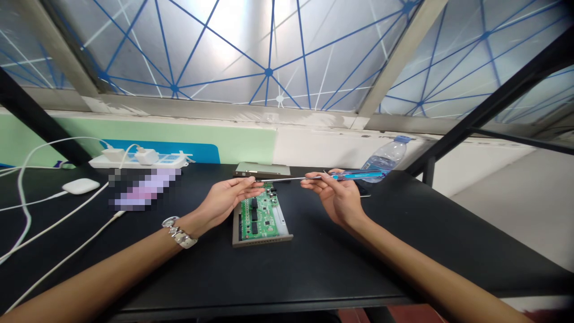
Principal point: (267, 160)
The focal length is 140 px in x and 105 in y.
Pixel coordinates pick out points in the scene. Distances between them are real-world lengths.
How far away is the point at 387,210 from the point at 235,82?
24.11 inches

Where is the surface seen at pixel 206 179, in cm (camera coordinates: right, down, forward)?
(-19.9, 8.2, 45.8)

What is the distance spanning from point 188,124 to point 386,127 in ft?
2.431

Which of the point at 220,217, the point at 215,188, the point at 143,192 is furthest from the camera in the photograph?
the point at 143,192

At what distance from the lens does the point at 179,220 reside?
209mm

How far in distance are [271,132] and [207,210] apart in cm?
32.3

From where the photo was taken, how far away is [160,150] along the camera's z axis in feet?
1.543

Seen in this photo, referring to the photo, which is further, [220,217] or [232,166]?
[232,166]

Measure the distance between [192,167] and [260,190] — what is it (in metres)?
0.292

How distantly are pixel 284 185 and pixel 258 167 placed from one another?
5.19 inches

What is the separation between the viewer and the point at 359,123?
0.497m

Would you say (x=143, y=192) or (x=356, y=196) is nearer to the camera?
(x=356, y=196)

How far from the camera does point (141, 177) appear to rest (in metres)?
0.350

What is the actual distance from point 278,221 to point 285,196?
0.088 m

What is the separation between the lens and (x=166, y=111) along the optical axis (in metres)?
0.435

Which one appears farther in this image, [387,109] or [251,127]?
[387,109]

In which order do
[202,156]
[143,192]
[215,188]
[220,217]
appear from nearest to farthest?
[220,217], [215,188], [143,192], [202,156]

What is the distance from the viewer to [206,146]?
460 millimetres

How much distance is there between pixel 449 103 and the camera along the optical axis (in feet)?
1.727

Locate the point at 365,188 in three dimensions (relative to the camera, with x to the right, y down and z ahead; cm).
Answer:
(30.2, 11.5, 43.7)

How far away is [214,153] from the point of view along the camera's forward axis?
18.80 inches

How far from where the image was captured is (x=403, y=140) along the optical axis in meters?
0.373

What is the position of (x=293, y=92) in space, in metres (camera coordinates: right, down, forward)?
(0.074, -0.271, 0.424)
